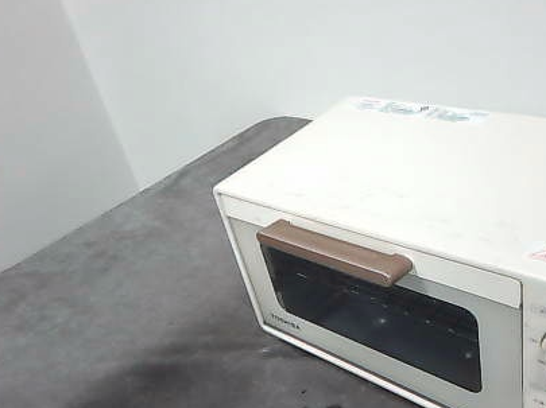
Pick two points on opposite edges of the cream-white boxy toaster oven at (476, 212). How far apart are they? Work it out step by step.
Physical span ~ 26.7 cm
Endpoints: (393, 391), (521, 116)
Span in pixels = sqrt((521 - 393)**2 + (391 - 116)**2) = 303 px
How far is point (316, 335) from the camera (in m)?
0.597
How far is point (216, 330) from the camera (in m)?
0.706
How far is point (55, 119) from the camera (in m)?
1.562
